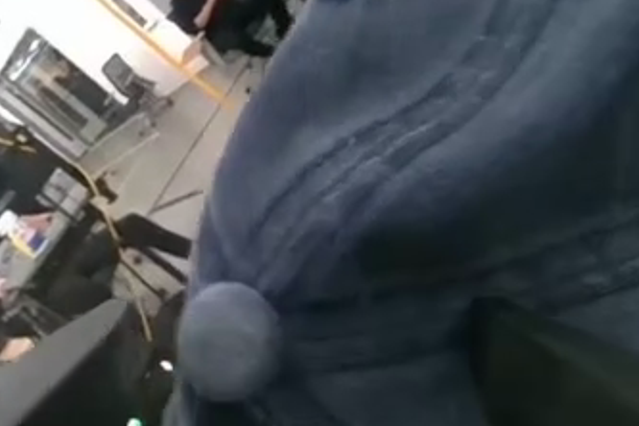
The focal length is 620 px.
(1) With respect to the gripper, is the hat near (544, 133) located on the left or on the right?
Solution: right
